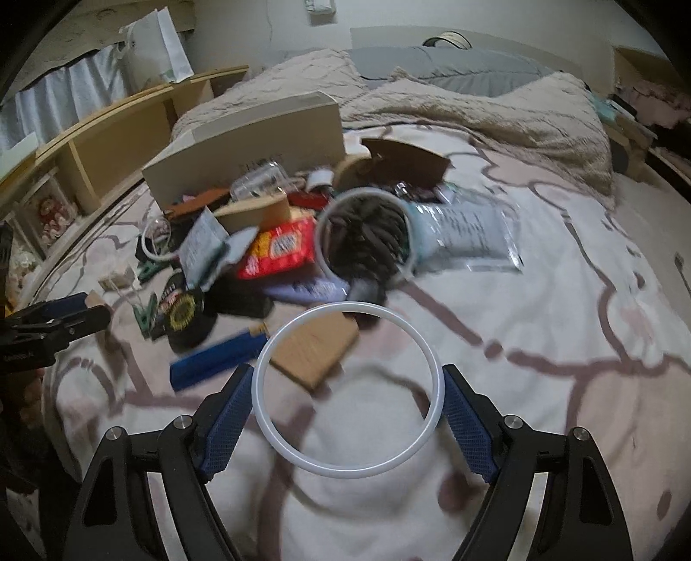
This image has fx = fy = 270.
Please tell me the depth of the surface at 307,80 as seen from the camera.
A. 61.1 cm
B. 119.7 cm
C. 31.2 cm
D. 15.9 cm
A
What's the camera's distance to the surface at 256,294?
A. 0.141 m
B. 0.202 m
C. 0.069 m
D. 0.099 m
B
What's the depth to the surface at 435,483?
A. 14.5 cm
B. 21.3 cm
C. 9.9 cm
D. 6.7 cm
C
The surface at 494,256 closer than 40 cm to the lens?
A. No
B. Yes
B
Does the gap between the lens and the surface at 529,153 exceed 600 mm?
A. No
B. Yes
A
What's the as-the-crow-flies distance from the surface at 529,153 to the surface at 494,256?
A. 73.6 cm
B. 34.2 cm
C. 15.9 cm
B
